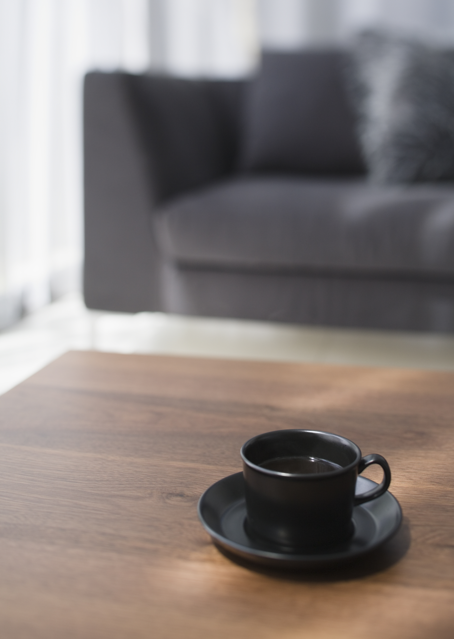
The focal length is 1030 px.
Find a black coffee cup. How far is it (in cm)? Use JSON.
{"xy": [305, 487], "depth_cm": 74.9}
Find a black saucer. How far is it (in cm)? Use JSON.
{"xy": [267, 553], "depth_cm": 73.5}
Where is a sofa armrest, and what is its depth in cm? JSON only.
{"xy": [145, 172], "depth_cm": 226.2}
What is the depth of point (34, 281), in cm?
292.0
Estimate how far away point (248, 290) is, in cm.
221.0
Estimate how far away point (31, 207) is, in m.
2.933
